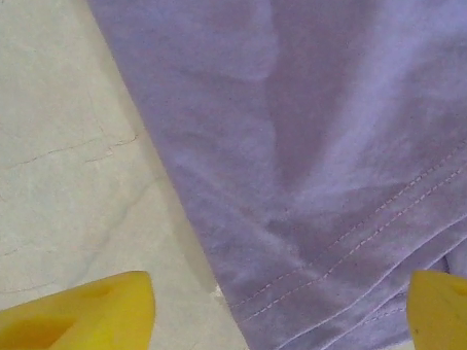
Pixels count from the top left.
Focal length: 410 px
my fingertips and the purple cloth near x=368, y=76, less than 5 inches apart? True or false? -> true
